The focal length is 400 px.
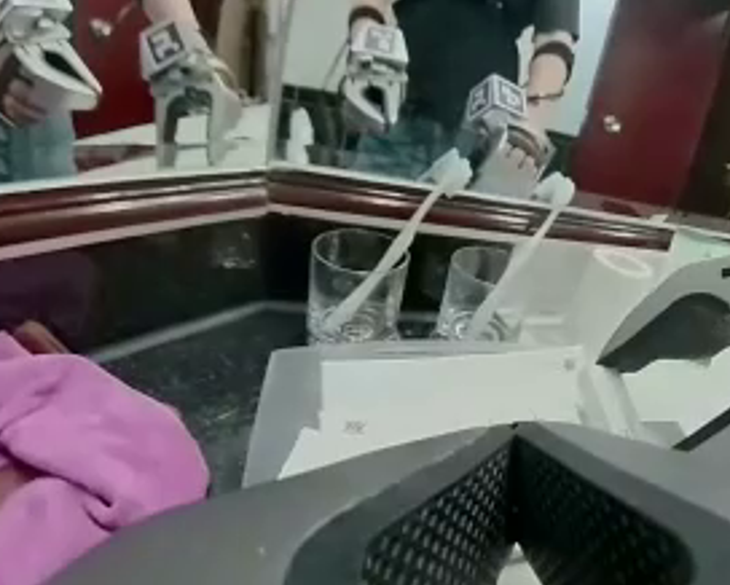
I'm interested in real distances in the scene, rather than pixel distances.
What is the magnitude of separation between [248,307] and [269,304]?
2.0 centimetres

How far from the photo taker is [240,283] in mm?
376

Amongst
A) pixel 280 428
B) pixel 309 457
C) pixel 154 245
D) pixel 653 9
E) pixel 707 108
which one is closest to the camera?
pixel 309 457

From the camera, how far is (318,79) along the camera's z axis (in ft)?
5.05

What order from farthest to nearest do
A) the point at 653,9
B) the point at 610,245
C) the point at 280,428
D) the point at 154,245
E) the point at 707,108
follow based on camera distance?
the point at 707,108, the point at 653,9, the point at 610,245, the point at 154,245, the point at 280,428

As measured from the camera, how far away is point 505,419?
0.748 ft

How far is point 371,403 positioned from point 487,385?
2.86 inches

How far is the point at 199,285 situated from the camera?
35.0 centimetres

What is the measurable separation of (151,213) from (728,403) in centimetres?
53.7

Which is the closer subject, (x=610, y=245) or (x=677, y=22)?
(x=610, y=245)

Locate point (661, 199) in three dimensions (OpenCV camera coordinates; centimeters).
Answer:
(155.0, -46.2, 171.6)

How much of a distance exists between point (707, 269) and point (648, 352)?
0.221 feet

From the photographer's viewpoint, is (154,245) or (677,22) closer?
(154,245)

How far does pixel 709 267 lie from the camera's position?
173 mm

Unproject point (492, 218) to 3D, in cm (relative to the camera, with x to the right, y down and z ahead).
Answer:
(11.4, -6.6, 35.3)

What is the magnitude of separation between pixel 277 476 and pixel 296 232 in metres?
0.21

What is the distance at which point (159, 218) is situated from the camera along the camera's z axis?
29.7cm

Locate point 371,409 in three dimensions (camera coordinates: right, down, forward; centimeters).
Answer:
(0.2, 6.5, 23.2)

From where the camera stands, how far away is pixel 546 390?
248 millimetres

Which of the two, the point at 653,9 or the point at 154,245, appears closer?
the point at 154,245

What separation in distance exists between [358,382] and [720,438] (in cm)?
19.3

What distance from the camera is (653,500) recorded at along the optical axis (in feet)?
0.18

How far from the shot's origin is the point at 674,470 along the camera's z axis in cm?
6.2
